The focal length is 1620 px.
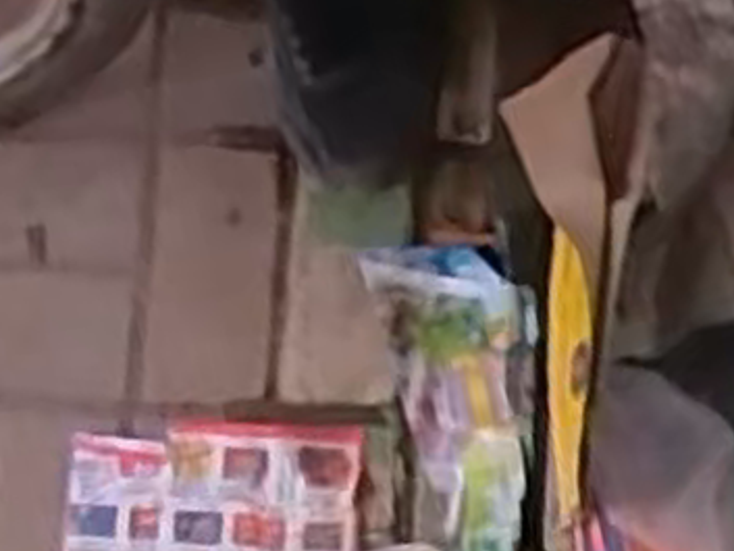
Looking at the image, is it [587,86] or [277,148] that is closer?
[587,86]

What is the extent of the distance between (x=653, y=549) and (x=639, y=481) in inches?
1.49

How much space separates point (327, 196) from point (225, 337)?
12.3 centimetres

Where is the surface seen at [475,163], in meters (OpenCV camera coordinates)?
(0.079, -0.081, 1.167)

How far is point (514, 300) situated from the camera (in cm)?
111.3

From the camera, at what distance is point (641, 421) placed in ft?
2.848

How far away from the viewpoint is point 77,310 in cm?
118.0

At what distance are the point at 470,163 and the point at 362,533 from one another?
274mm

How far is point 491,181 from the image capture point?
115.3 centimetres

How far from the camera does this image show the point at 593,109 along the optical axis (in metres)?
0.948

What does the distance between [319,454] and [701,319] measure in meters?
0.337

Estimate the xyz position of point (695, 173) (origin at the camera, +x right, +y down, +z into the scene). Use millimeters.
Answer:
(186, -58, 905)

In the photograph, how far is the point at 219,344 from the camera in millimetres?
1160

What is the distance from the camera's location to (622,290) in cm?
87.9

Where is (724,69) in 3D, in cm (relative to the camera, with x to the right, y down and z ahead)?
(20.8, -12.0, 93.1)

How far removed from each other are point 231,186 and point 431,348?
0.617 feet

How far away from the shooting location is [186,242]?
3.868ft

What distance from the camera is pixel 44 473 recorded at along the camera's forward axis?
3.810 ft

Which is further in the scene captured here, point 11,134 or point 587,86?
point 11,134

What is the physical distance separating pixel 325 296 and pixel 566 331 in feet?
0.936
